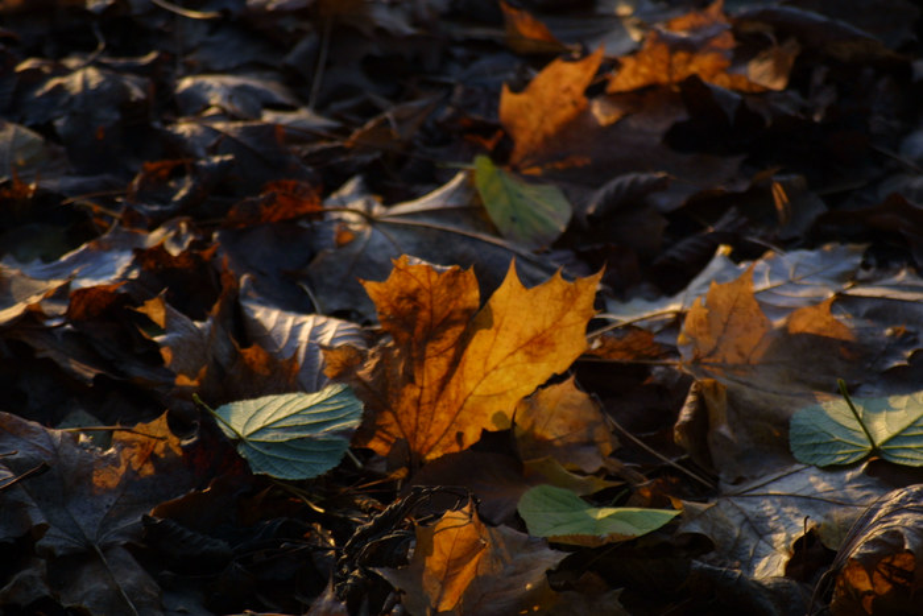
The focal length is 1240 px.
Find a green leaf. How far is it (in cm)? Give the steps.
Pixel: (584, 519)
Endpoints: (518, 509), (678, 513)
Apparent size = sqrt((678 - 518)^2 + (513 - 509)^2) = 160 px
True size ≈ 6.1 cm
Depth = focal length * true size / apparent size = 1240 * 6.1 / 160 = 47.3 cm
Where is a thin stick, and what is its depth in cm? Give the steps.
Pixel: (658, 454)
Endpoints: (604, 416), (714, 488)
Apparent size = sqrt((714 - 604)^2 + (488 - 416)^2) = 131 px
True size ≈ 5.8 cm
Depth = focal length * true size / apparent size = 1240 * 5.8 / 131 = 54.9 cm
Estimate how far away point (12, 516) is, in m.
0.47
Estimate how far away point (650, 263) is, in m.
0.70
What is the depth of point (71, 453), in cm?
49.8
